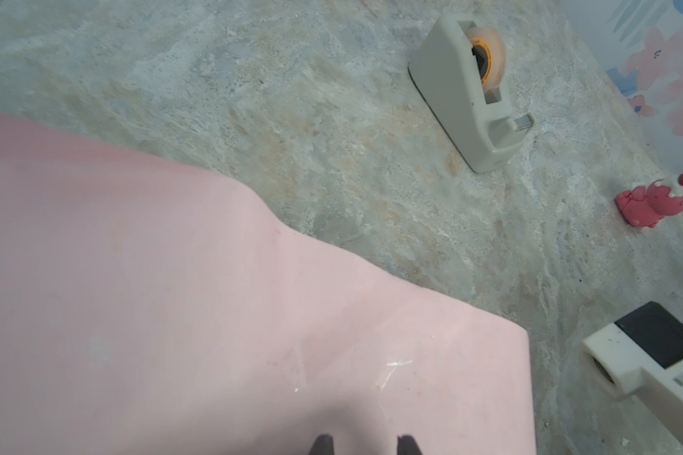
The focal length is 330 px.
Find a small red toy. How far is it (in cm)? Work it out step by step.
Pixel: (660, 200)
Edges: (653, 182), (665, 216)
Size in the image = sqrt((665 - 653)^2 + (216 - 182)^2) = 36 px
Actual size ≈ 3.4 cm
Distance from the camera = focal length * actual size / size in the image = 330 * 3.4 / 36 = 31.2 cm
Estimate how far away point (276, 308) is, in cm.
11.5
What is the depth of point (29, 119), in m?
0.171
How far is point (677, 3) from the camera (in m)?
0.447
